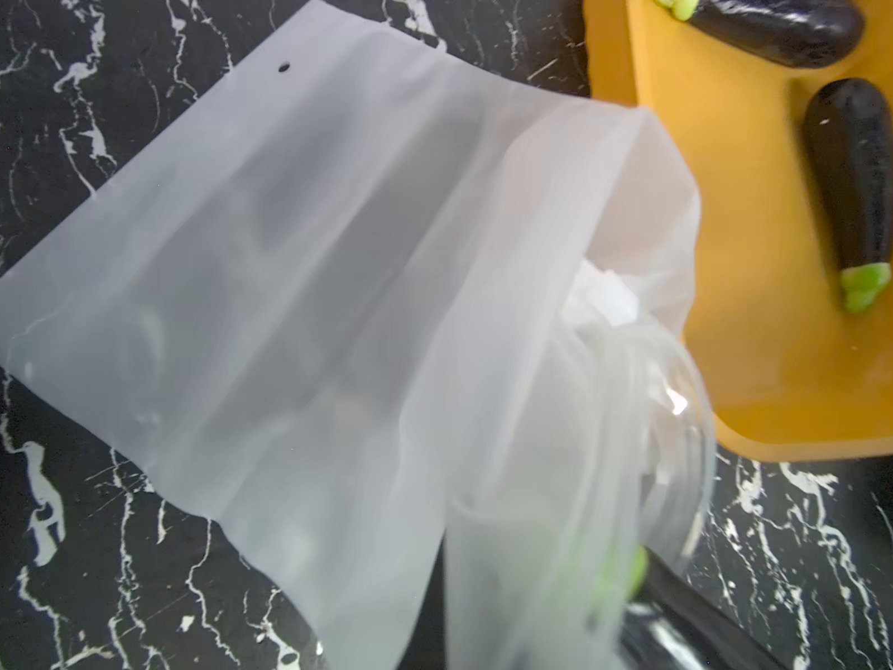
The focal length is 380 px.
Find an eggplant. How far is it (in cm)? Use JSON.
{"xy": [849, 129], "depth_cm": 25.2}
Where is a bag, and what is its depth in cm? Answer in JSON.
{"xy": [194, 315], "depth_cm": 19.0}
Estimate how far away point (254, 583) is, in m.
0.18
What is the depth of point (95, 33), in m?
0.20
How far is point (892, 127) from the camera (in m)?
0.25
